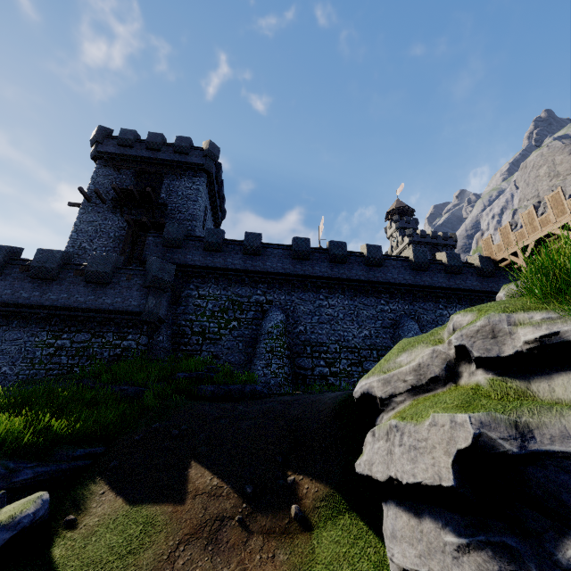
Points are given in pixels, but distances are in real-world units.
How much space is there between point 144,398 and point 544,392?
42.4ft

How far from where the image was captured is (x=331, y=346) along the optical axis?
68.8 ft

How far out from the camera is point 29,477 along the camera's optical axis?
716 cm

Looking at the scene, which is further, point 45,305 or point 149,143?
point 149,143

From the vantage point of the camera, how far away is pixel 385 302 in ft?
75.0

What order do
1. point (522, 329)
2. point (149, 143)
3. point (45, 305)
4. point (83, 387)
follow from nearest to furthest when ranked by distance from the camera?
1. point (522, 329)
2. point (83, 387)
3. point (45, 305)
4. point (149, 143)

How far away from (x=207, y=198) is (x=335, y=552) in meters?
28.8

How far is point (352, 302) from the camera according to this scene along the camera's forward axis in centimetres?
2250

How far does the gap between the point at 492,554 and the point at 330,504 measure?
479 centimetres

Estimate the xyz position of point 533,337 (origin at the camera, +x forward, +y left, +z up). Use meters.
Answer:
(3.91, -3.40, -0.71)

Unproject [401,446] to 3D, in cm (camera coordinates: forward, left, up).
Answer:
(422, -171, -238)

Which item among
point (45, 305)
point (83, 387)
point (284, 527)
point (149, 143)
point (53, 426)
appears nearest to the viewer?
point (284, 527)

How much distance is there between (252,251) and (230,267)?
206 cm

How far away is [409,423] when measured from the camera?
13.9 feet

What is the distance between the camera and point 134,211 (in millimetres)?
24906

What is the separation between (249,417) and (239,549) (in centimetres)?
501

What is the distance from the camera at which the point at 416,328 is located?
2123 centimetres

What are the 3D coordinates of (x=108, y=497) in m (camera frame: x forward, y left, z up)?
(7.14, 4.43, -5.30)

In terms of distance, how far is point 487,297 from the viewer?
24078 millimetres

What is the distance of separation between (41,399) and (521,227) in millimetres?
100119

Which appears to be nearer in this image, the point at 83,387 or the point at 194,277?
the point at 83,387

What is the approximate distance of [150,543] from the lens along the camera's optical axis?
19.8 feet

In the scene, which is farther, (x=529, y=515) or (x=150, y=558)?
(x=150, y=558)
